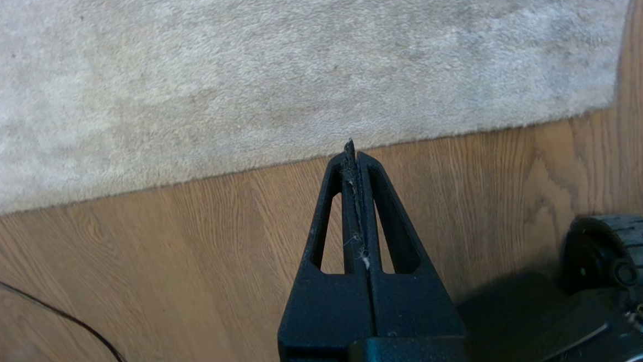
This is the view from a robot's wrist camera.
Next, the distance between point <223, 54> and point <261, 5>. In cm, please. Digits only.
7.3
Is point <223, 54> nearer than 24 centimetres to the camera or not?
No.
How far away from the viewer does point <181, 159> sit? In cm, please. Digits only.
49.9
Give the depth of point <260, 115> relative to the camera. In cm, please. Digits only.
46.8
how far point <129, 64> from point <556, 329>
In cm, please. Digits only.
56.2
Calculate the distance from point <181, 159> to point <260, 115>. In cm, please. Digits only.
13.1
